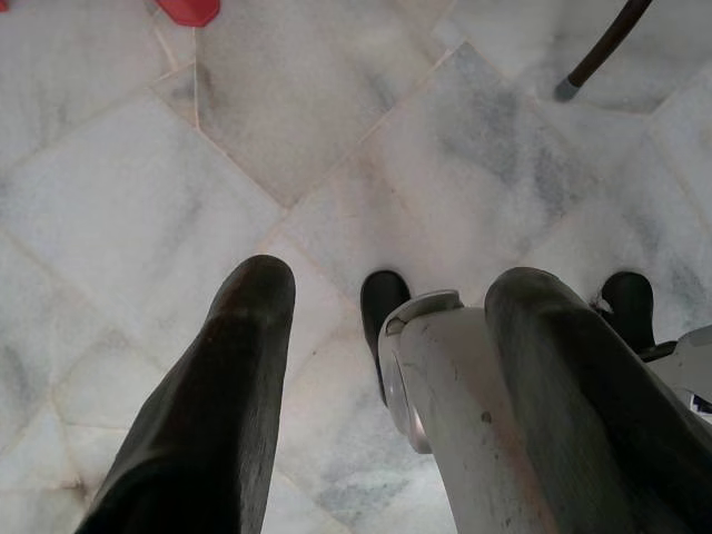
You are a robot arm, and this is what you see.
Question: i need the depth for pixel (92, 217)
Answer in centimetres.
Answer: It's 63.4 cm away.

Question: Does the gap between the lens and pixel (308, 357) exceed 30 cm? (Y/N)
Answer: Y

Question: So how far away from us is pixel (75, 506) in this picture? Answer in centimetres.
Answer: Maybe 65.6 cm.

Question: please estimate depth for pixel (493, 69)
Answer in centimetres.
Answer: Depth: 61.6 cm.

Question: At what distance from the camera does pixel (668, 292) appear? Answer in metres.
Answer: It's 0.629 m away.

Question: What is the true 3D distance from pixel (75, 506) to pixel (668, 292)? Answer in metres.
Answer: Looks like 0.907 m.

